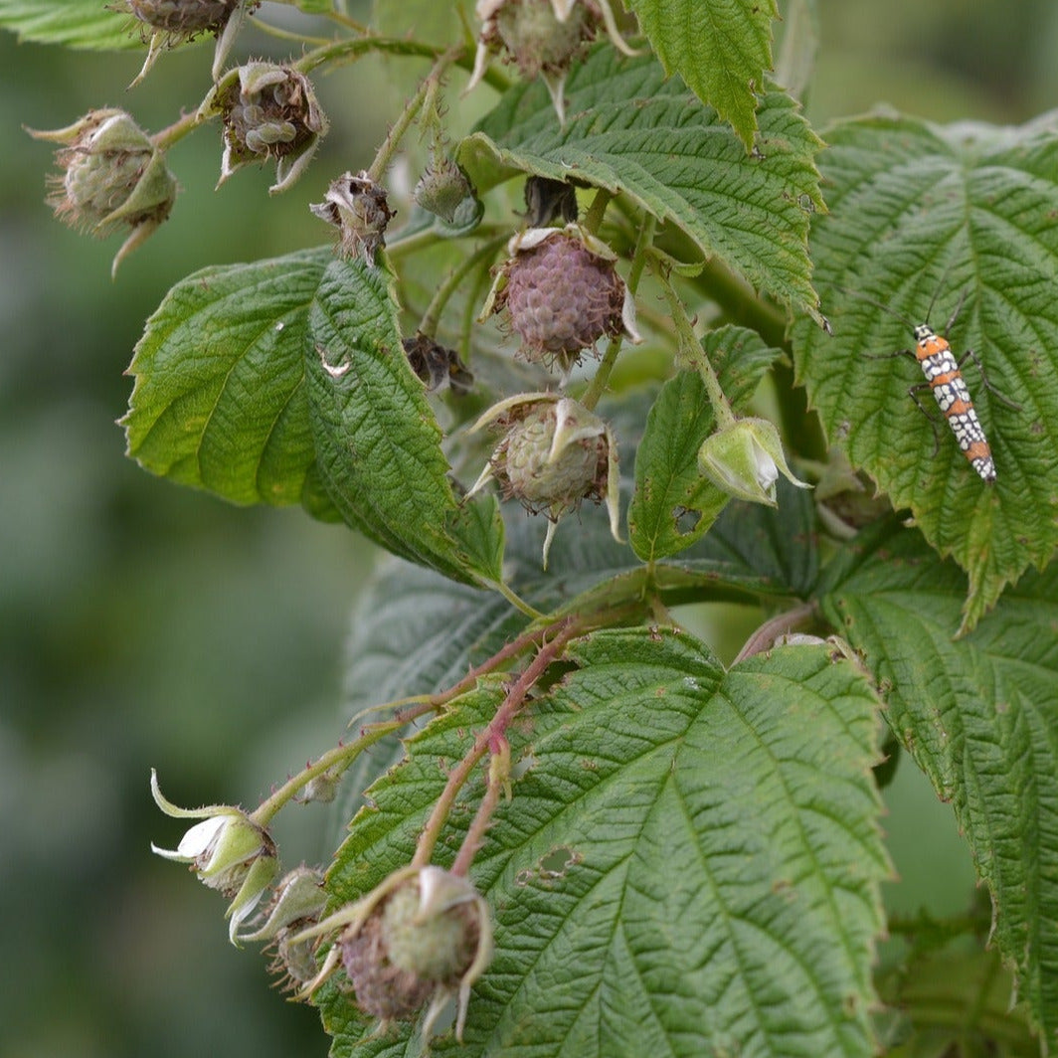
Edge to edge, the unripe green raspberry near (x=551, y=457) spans 0.9 centimeters.
